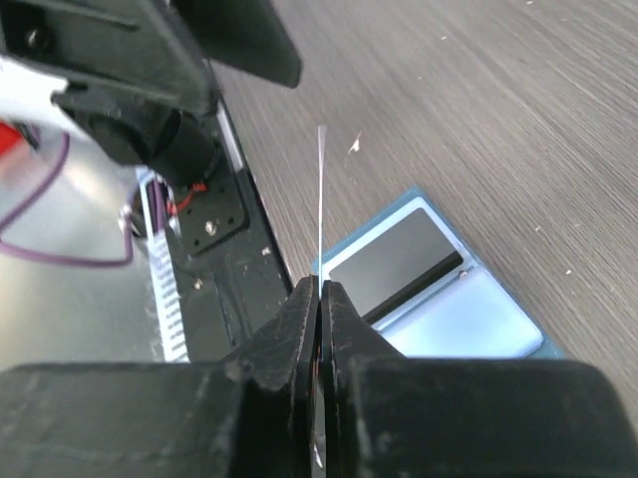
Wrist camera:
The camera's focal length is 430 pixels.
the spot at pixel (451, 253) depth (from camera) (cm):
29.2
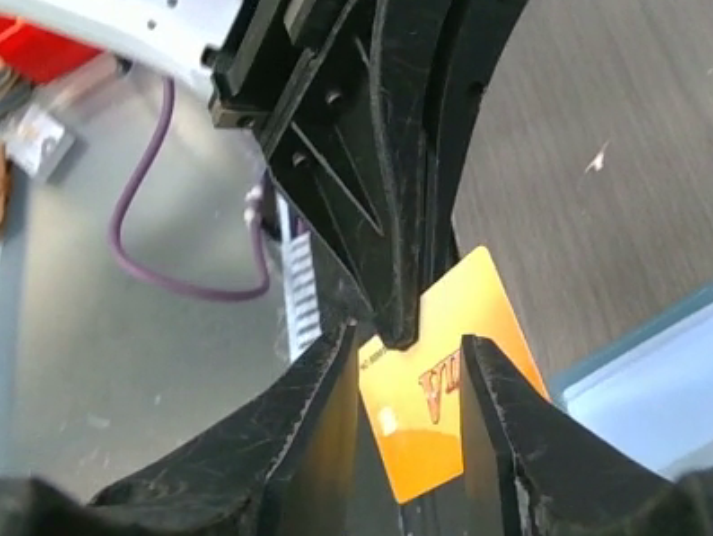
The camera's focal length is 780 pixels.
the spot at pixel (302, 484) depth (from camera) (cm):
8.9
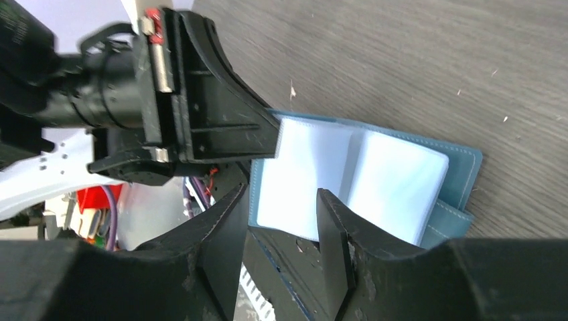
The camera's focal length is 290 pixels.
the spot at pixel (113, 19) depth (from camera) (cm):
51.7
